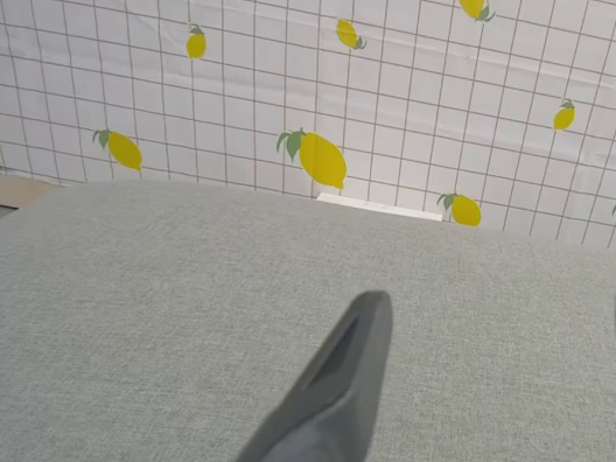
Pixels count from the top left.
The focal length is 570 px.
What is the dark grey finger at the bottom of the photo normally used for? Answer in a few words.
Gripping and holding objects
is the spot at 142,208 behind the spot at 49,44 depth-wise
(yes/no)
No.
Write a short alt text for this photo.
Gripper finger over a bare grey surface, with a lemon-print backdrop
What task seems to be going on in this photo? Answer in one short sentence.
No clear task is under way; the gripper is just over an empty grey surface.
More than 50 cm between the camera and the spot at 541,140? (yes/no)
Yes.
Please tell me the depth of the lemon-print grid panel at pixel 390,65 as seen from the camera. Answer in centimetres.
90.8 cm.
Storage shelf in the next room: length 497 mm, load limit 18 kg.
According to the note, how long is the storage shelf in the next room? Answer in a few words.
497 mm
